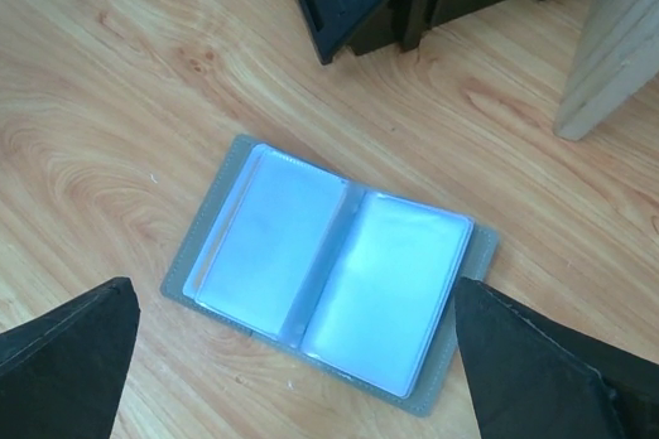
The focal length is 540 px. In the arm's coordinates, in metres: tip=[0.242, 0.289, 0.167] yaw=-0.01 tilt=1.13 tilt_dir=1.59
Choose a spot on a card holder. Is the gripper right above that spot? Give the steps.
Card holder: pixel (322, 263)
Going straight down, the gripper lands at: (305, 330)
Error right in the picture ≈ 0.009 m
Error up in the picture ≈ 0.035 m
Picture right, in the arm's axes = (cos(yaw), sin(yaw)) = (cos(-0.01), sin(-0.01)) = (1.000, -0.010)
Picture up, in the arm's axes = (-sin(yaw), cos(yaw)) = (0.010, 1.000)
Move = error right * picture right + error up * picture up = 0.009 * (1.000, -0.010) + 0.035 * (0.010, 1.000) = (0.009, 0.035) m
Target = tip + move = (0.242, 0.289) + (0.009, 0.035) = (0.251, 0.324) m
Length of the move = sqrt(0.009^2 + 0.035^2) = 0.036 m
Lined up (within 0.02 m)? 0.036 >= 0.02, so no
